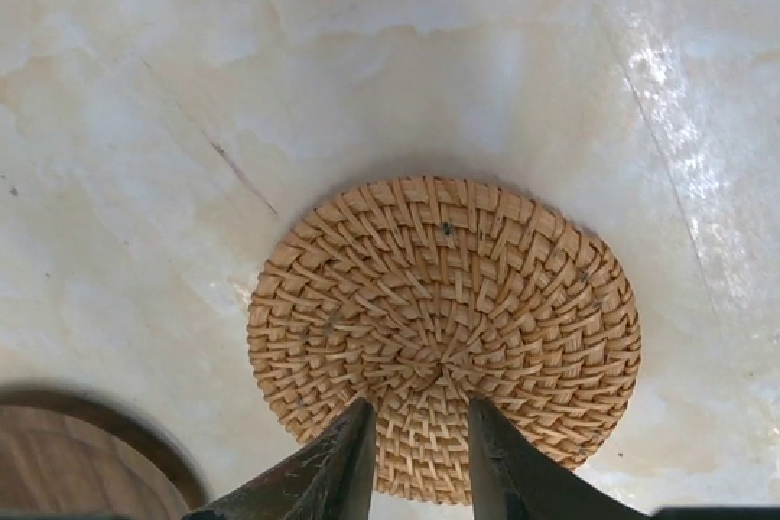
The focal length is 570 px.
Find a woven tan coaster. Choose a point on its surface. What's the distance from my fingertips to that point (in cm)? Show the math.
Where the fingertips would meet: pixel (421, 409), depth ≈ 14.9 cm
Woven tan coaster: pixel (425, 292), depth ≈ 14.0 cm
Ahead = object depth − fingertip depth = 14.0 − 14.9 = -0.9 cm
Right of the fingertips ≈ 0.1 cm
Down from the fingertips ≈ -3.0 cm
Distance = √(ahead² + right² + down²) = √((-0.9)² + 0.1² + (-3.0)²) = 3.1 cm
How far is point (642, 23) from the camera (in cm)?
10.9
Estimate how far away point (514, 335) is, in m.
0.142
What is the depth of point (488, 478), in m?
0.098
